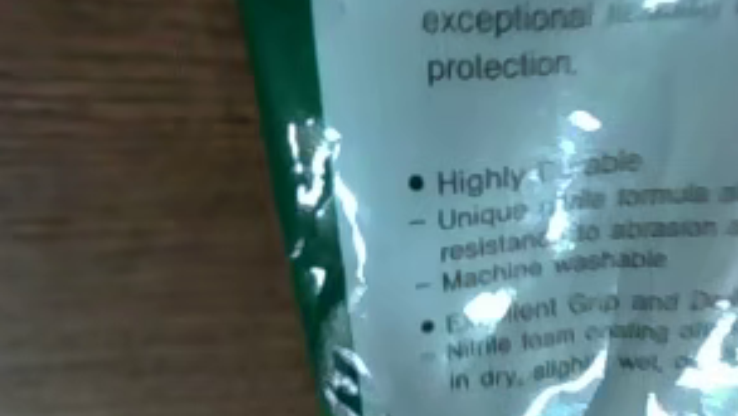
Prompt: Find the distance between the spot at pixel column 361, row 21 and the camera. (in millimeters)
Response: around 72 millimetres

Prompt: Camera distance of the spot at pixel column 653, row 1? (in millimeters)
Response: around 70 millimetres

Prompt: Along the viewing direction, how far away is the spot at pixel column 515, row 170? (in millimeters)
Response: around 77 millimetres

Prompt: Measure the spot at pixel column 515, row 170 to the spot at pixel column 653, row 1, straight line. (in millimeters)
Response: around 19 millimetres

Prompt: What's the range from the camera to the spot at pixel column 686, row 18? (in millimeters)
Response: around 71 millimetres

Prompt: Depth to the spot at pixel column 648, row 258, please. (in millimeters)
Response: around 80 millimetres

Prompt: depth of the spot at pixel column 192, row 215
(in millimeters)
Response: around 82 millimetres

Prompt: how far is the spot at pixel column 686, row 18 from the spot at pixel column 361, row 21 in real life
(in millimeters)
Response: around 28 millimetres

